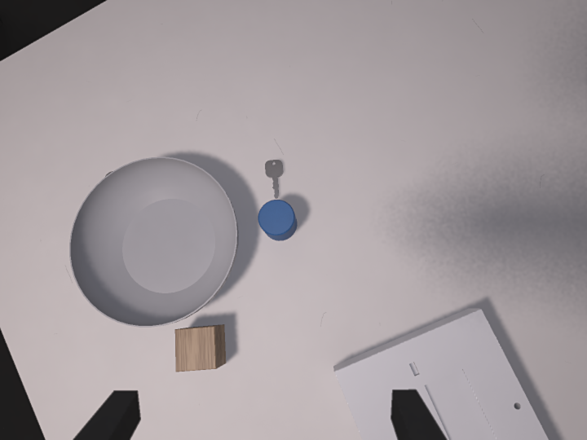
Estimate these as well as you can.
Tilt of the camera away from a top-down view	13°
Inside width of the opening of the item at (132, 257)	16 cm
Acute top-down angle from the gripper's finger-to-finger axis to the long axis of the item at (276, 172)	86°
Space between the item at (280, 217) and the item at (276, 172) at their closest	1 cm
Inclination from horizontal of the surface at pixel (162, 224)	0°
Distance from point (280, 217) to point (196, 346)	14 cm
